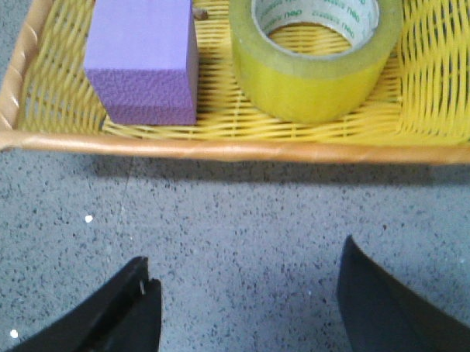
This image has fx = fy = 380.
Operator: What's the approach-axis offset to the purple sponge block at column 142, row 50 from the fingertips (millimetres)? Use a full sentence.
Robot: Ignoring sideways offset, the purple sponge block at column 142, row 50 is ahead of the fingertips along the gripper's pointing direction by 137 millimetres.
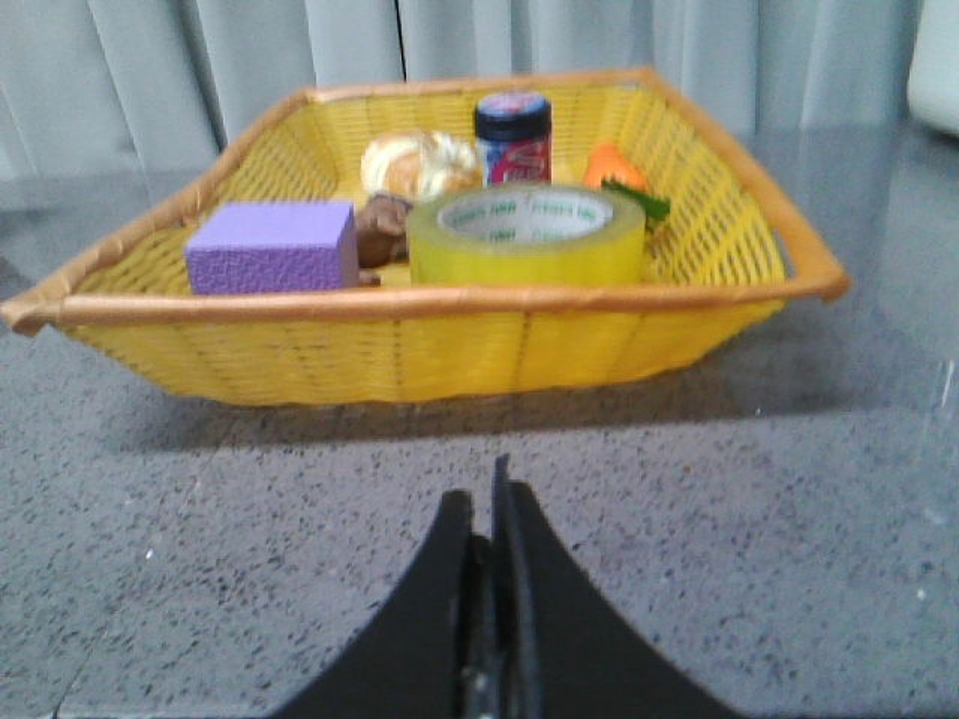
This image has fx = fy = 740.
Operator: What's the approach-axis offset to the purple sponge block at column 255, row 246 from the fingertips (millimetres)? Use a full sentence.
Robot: Ignoring sideways offset, the purple sponge block at column 255, row 246 is ahead of the fingertips along the gripper's pointing direction by 190 millimetres.
